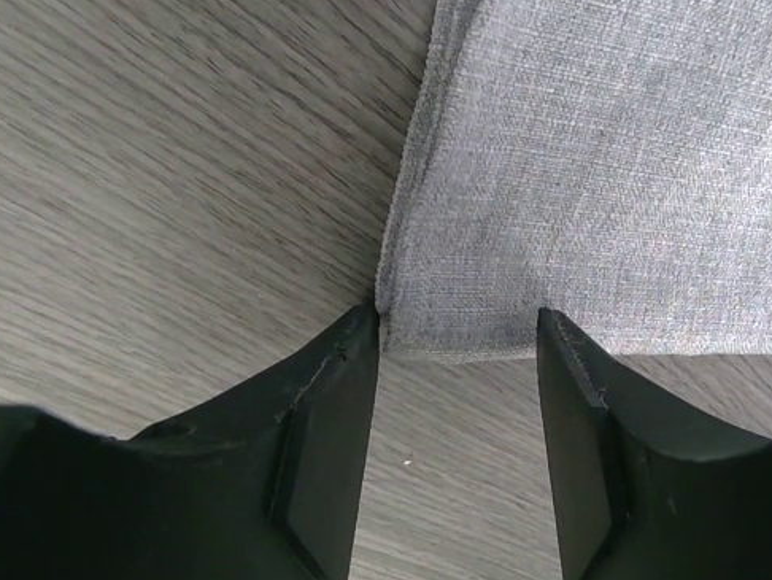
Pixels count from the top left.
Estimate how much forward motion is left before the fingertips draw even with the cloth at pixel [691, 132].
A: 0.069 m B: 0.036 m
B

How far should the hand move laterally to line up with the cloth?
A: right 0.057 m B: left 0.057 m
A

